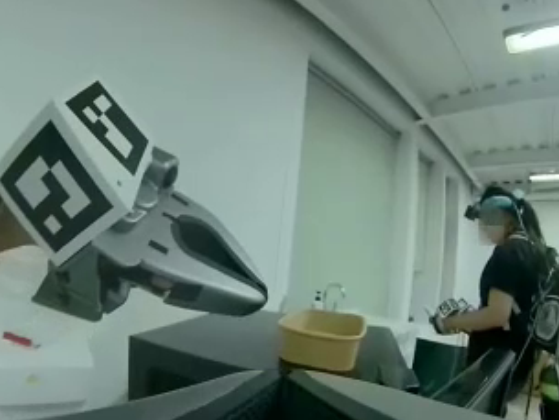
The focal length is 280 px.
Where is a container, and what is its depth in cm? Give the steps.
Location: (321, 340)
Opposite edges: (281, 334), (359, 345)
Apparent size = √((359 - 281)² + (345 - 334)²) = 79 px
Actual size ≈ 9.5 cm
Depth = focal length · actual size / apparent size = 280 · 9.5 / 79 = 33.7 cm
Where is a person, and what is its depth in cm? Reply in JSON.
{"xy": [515, 283], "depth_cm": 91.6}
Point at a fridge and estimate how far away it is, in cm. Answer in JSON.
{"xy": [195, 353], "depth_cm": 30.7}
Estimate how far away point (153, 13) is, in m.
0.924
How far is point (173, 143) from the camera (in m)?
1.049
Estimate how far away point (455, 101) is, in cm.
227.5
